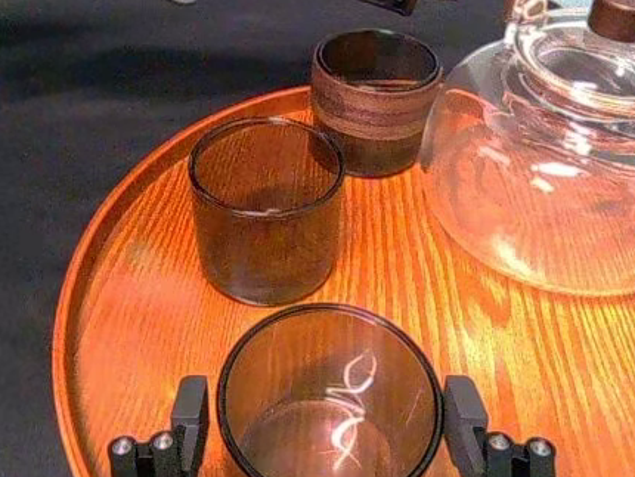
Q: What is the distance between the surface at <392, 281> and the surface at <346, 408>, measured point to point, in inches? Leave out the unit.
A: 3.3
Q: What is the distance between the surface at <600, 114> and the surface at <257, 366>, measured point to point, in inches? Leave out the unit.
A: 6.6
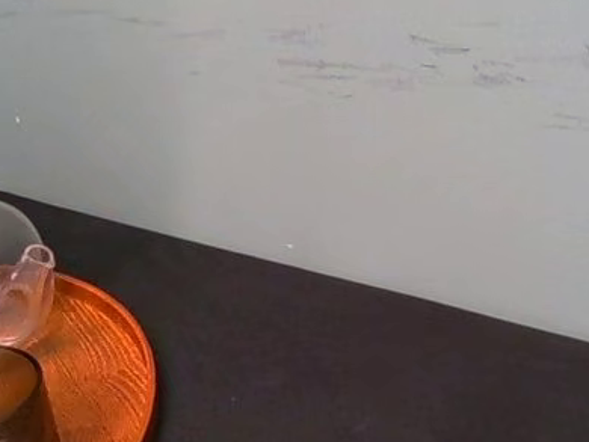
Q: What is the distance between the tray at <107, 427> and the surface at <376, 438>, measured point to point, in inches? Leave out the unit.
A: 5.7
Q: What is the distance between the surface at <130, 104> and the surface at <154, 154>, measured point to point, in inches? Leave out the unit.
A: 1.7
